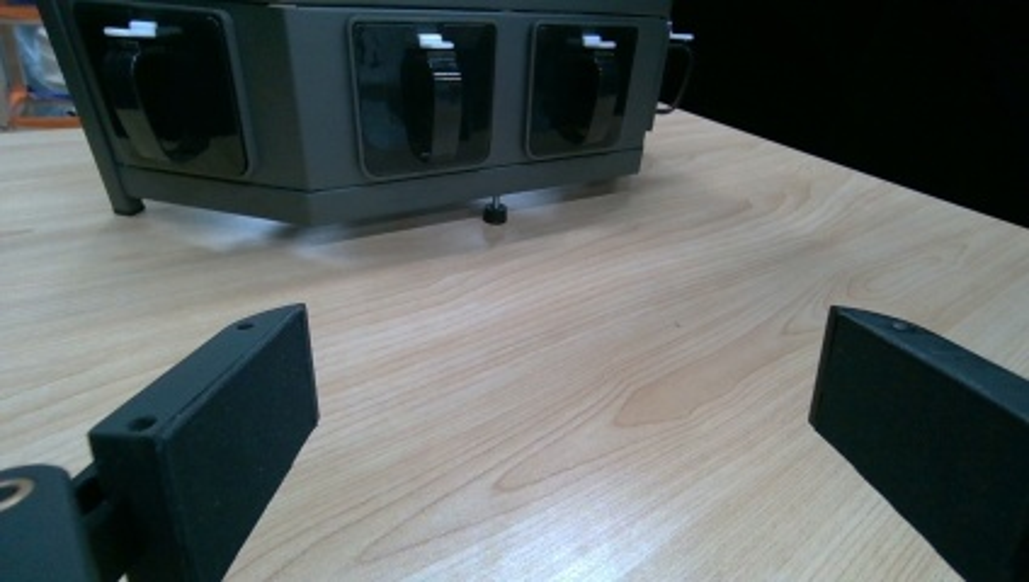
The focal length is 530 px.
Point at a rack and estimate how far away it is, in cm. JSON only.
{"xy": [302, 170], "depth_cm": 29.2}
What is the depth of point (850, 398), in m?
0.089
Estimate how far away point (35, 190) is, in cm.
36.8
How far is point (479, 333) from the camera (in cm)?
27.0
